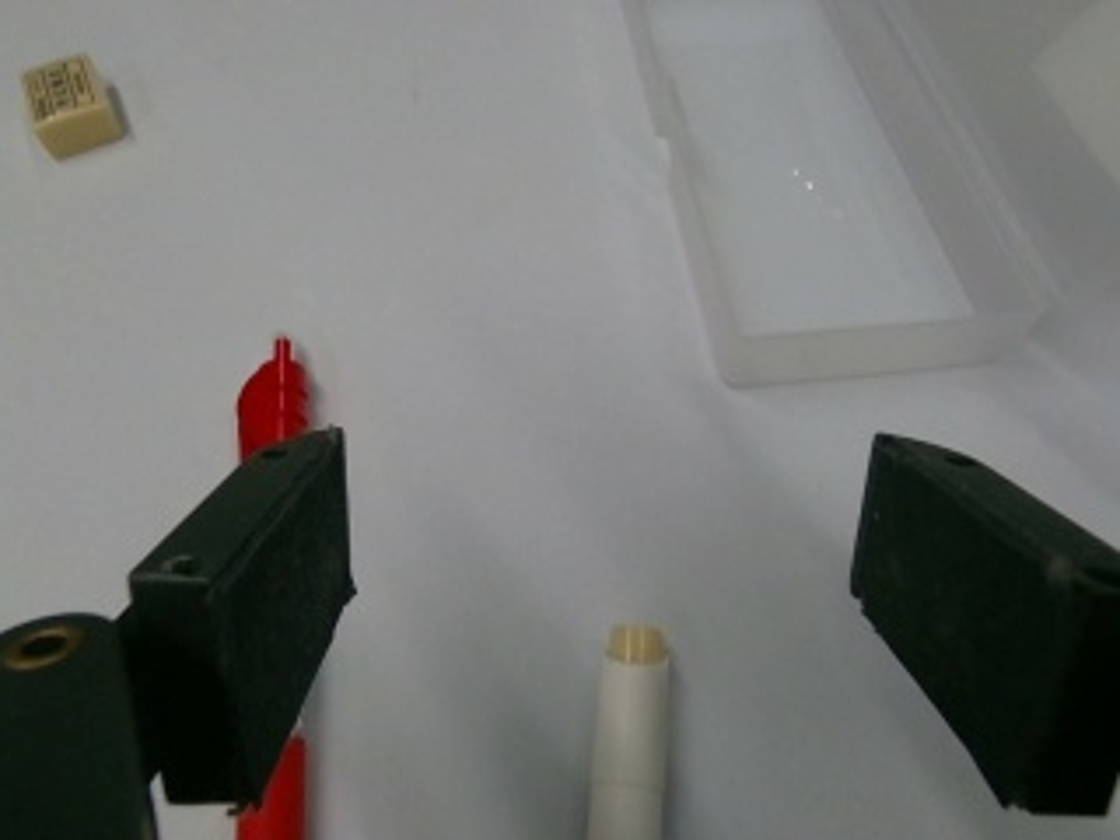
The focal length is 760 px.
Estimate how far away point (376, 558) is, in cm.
16.4
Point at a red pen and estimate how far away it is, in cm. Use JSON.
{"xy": [274, 393], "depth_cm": 17.7}
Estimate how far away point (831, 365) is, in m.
0.178
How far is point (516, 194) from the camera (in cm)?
22.2
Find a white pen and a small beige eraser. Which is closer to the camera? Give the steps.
White pen: at (628, 761), depth ≈ 13.3 cm
Small beige eraser: at (71, 113), depth ≈ 23.3 cm
Depths: 13.3 < 23.3
Closer: white pen
